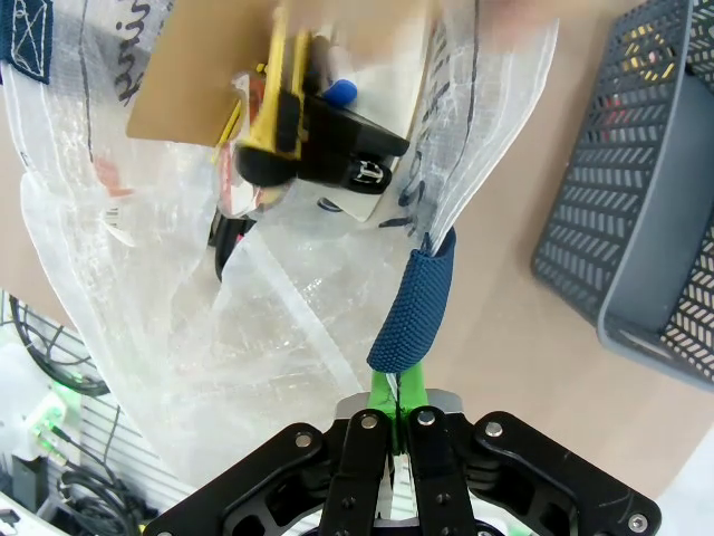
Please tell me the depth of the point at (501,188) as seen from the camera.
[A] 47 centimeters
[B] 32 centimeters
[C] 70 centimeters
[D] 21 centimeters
B
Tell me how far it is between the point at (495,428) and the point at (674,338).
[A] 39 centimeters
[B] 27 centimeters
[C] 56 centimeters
A
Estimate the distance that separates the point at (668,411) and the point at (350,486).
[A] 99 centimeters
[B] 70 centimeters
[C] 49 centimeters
C
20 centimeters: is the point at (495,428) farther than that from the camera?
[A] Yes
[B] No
B
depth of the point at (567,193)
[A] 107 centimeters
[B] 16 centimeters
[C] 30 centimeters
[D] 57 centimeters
C
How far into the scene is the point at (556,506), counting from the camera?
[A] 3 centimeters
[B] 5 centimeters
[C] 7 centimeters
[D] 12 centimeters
C
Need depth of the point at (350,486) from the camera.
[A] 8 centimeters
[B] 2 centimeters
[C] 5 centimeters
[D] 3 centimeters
A
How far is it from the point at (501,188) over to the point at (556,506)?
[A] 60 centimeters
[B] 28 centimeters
B
